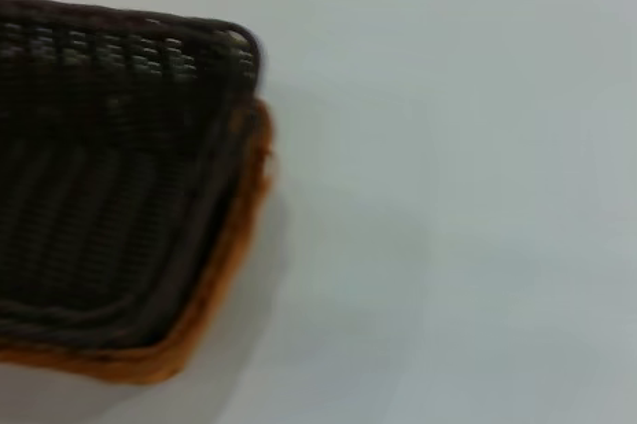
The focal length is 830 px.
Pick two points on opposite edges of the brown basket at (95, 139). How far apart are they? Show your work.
Real span ≈ 21.4 cm
Edge pixels: (50, 366), (105, 9)
Span in pixels = √((105 - 50)² + (366 - 9)²) = 361 px
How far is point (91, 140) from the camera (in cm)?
57.4
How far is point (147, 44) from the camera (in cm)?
50.6
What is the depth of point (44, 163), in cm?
57.1
